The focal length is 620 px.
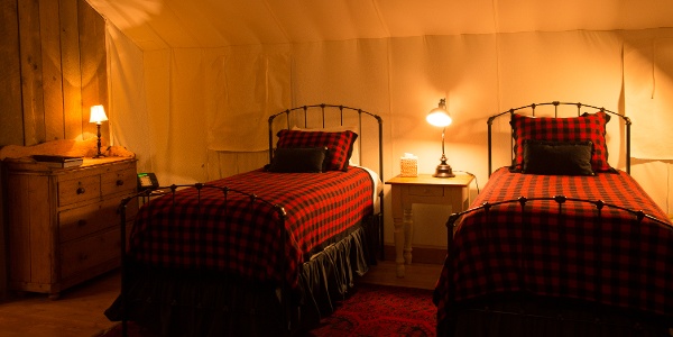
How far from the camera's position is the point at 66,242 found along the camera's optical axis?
3914mm

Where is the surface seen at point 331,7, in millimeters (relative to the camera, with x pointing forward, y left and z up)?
(4465, 36, 1152)

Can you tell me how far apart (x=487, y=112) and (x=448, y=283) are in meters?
2.11

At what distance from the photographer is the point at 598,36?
163 inches

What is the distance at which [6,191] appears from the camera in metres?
3.88

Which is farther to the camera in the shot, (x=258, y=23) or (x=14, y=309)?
(x=258, y=23)

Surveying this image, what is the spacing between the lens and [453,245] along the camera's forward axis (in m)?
2.60

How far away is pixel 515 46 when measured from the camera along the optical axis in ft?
14.2

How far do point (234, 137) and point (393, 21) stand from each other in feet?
5.32

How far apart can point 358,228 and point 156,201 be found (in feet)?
4.74

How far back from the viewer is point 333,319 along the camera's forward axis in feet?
11.1

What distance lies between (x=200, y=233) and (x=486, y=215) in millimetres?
1340

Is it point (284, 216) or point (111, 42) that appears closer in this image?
point (284, 216)

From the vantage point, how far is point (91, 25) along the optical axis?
4.82 meters

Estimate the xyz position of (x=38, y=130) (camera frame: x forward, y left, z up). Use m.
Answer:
(4.25, 2.03, 0.26)

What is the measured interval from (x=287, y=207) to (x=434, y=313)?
1060 mm

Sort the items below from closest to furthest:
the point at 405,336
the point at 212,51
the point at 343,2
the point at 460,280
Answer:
the point at 460,280
the point at 405,336
the point at 343,2
the point at 212,51

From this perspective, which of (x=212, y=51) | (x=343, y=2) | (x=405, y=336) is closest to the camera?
(x=405, y=336)

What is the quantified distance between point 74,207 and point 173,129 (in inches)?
59.4

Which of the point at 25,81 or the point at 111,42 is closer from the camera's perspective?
the point at 25,81

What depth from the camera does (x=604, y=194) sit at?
297 centimetres

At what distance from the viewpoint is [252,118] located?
5.09 meters

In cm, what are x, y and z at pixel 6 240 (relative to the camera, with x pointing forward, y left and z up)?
(386, 204, -45)
